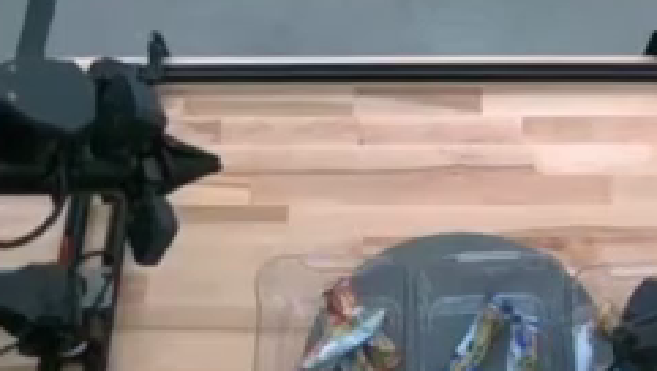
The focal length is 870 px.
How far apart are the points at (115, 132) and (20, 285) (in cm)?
32.4
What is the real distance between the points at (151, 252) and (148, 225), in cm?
2.6
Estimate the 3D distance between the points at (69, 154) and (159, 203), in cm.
7.7
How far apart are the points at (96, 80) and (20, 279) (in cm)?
31.9
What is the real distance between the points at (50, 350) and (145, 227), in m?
0.358
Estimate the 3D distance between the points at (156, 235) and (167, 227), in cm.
1.0
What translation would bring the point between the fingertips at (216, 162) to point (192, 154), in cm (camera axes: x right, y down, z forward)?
-1.6, -0.6, -2.3
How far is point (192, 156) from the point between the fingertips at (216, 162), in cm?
3.2
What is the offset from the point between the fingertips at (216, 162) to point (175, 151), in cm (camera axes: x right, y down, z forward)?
-2.8, -0.8, -3.3
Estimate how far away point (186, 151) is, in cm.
76.6
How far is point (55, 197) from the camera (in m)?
0.696
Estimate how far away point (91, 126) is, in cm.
68.5
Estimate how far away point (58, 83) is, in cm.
61.0
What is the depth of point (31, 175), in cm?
65.8
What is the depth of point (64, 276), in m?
0.922
